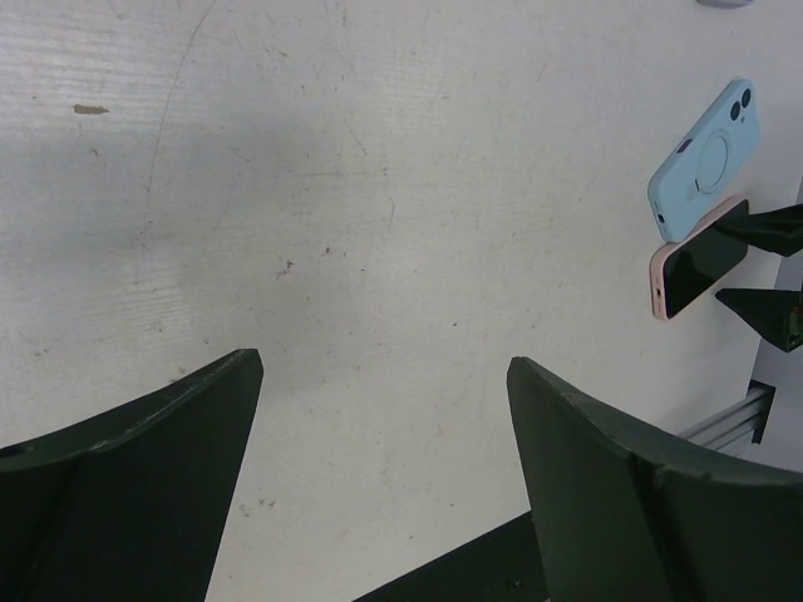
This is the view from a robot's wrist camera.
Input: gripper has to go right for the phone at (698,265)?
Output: yes
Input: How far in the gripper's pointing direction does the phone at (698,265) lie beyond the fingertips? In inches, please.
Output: 10.1 in
